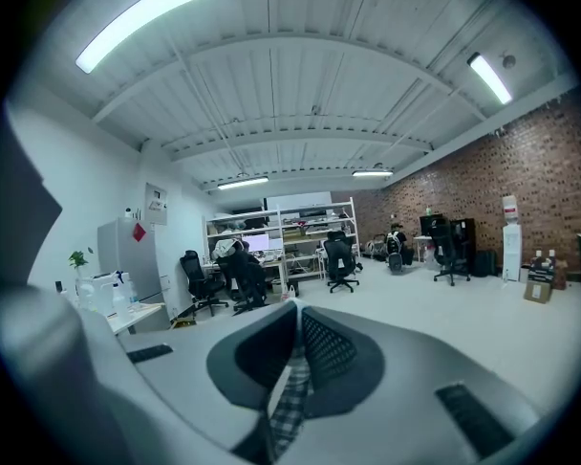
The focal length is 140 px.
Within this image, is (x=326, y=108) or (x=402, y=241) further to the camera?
(x=402, y=241)

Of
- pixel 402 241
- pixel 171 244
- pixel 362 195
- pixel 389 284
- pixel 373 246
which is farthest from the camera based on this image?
pixel 362 195

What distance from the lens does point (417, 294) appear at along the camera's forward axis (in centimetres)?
166.7

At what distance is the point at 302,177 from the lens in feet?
12.07

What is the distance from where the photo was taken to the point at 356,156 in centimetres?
303.1

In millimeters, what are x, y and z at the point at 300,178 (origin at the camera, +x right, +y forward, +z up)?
(262, 3701, 1457)

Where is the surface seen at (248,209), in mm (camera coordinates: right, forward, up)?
(-1531, 5133, 861)

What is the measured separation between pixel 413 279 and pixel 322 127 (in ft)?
10.78

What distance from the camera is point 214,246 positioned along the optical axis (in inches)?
123.97

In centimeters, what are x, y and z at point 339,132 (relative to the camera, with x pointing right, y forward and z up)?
(84.0, 211.6, 175.3)

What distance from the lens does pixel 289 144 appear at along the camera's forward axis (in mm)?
2512

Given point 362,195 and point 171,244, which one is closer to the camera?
point 171,244

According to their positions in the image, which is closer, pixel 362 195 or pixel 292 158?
pixel 292 158

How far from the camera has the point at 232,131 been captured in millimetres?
1936

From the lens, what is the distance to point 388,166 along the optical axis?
3.53m

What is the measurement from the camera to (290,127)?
2037 millimetres

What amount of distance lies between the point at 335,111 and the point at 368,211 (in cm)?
461.2

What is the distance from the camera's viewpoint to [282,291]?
2.39 metres

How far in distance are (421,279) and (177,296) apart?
4.37 metres

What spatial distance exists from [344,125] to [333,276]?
2936mm

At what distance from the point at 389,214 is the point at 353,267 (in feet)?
10.10

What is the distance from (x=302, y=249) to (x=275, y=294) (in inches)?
57.43

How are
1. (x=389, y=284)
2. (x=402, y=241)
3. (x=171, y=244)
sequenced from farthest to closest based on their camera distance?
1. (x=402, y=241)
2. (x=389, y=284)
3. (x=171, y=244)
